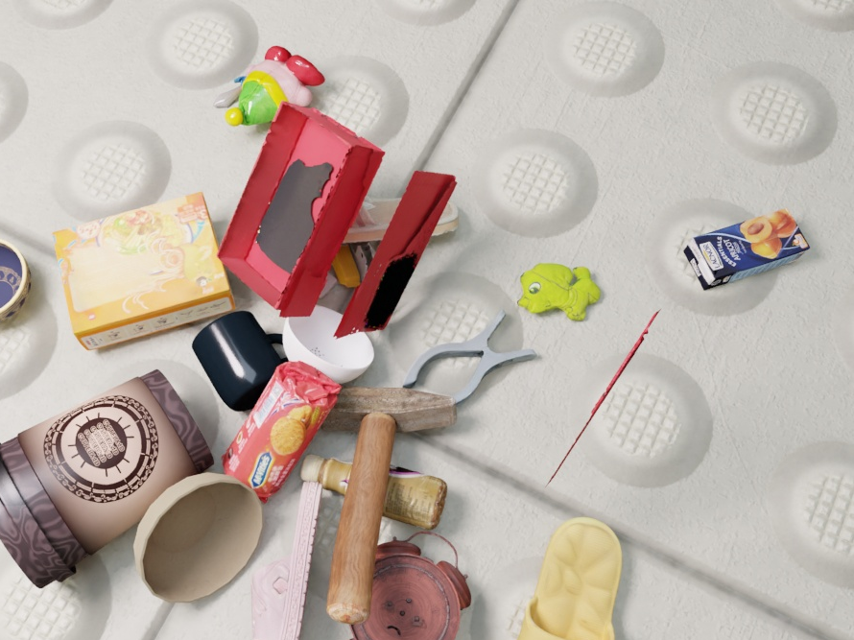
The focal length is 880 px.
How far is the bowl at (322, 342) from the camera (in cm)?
105.4
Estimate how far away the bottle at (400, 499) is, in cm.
100.7
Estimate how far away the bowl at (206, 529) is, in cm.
96.6
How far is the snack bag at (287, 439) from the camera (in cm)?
99.9
